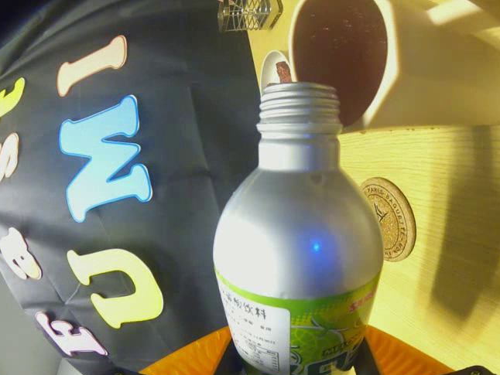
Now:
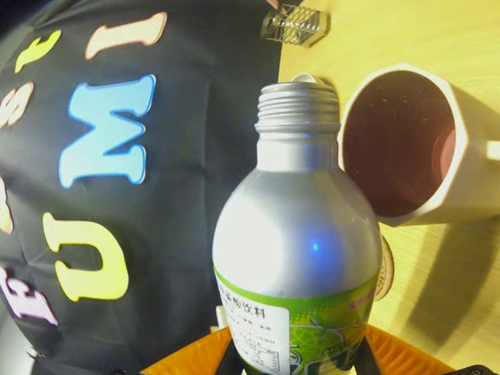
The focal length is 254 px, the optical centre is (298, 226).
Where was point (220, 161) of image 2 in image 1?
[221, 160]
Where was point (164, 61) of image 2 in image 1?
[138, 79]
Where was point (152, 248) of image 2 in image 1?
[178, 260]
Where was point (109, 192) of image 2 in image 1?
[122, 215]
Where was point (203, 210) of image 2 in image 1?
[217, 211]
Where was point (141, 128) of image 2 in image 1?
[136, 148]
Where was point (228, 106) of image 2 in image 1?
[214, 106]
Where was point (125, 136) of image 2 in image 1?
[123, 159]
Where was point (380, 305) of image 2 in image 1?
[414, 268]
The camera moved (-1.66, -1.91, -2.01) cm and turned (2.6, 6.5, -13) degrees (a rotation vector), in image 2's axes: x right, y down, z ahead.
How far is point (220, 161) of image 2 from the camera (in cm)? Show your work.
In image 1: (221, 160)
Lens distortion: too large to triangulate
Depth by eye ≈ 63.5 cm
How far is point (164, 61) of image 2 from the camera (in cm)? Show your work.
In image 1: (138, 79)
Lens distortion: too large to triangulate
Depth by eye ≈ 49.9 cm
